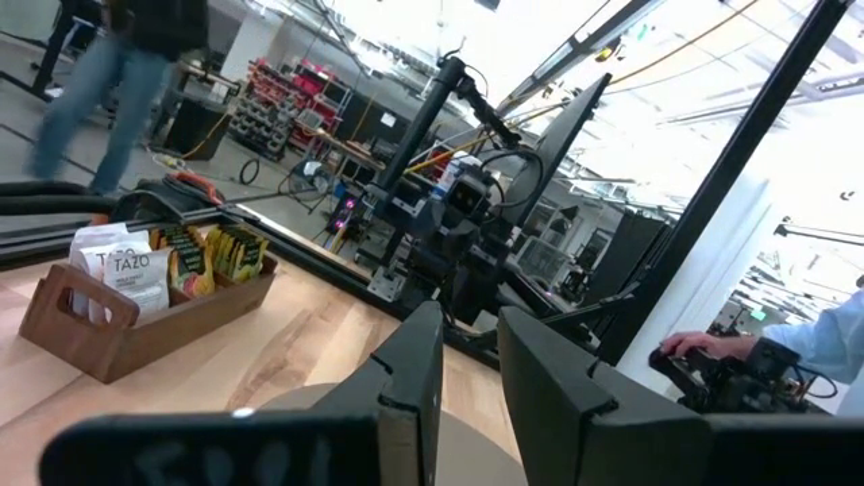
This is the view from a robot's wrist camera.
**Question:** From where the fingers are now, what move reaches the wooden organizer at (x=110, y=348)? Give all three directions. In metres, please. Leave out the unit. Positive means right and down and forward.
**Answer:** -0.259, 0.130, 0.185

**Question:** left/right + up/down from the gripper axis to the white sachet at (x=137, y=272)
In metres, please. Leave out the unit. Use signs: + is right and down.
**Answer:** -0.264, 0.090

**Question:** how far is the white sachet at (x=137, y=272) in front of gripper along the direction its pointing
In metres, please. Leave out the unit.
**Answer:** 0.240

